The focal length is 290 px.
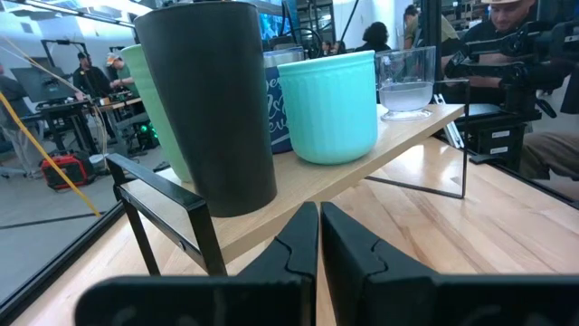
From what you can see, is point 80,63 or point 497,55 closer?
point 497,55

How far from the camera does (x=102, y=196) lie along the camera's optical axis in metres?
3.362

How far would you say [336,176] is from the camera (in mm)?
243

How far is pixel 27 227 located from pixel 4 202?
1.306 metres

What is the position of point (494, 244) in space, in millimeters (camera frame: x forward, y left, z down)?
(348, -243, 94)

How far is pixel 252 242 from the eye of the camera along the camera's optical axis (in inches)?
7.24

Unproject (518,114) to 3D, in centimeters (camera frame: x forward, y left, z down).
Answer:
(76.0, -59.6, -13.5)

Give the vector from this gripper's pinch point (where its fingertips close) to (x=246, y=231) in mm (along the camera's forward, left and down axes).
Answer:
(74, 38, 22)

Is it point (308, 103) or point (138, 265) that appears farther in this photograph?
point (138, 265)

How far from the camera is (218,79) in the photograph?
0.170 m

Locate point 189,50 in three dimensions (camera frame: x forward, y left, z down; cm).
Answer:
(15.9, 5.6, -6.3)

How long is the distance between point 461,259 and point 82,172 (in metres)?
4.625

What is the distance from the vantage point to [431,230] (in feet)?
1.286

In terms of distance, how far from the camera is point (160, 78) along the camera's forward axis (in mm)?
170

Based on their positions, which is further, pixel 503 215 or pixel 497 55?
pixel 497 55

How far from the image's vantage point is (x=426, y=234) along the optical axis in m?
0.385

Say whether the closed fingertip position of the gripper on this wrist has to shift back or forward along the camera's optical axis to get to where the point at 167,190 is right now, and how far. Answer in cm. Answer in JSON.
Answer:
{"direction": "forward", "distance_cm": 6.3}

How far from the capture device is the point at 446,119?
0.367 m

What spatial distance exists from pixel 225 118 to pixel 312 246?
5.08 inches

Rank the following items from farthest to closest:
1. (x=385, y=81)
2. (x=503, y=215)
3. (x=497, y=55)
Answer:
(x=497, y=55) > (x=503, y=215) > (x=385, y=81)

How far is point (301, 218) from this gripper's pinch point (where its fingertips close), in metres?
0.021

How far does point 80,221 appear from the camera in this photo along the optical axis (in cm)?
282.9

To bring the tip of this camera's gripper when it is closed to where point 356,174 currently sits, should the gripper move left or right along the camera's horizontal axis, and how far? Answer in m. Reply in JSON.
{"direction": "right", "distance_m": 0.045}

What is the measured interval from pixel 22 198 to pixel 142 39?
192.55 inches

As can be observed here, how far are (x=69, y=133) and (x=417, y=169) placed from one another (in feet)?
17.626

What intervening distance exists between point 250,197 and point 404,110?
25.5cm

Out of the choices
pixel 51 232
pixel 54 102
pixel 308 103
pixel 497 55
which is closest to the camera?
pixel 308 103
